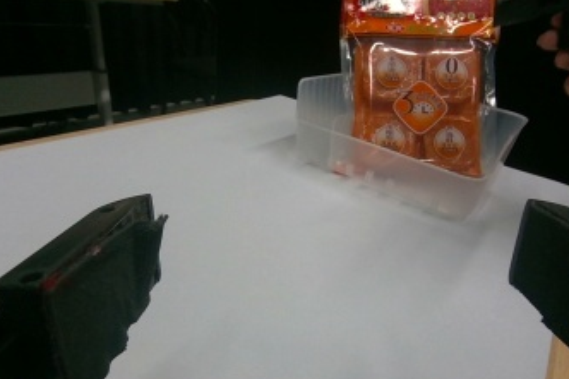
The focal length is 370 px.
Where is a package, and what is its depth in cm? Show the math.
Location: (417, 36)
Edge pixels: (347, 85), (492, 85)
Apparent span = 492 - 347 = 145 px
True span ~ 16.2 cm
Distance from the camera = focal length * true span / apparent span = 370 * 16.2 / 145 = 41.3 cm
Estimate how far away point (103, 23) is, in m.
2.080
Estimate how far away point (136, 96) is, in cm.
239.7
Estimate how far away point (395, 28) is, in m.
0.423
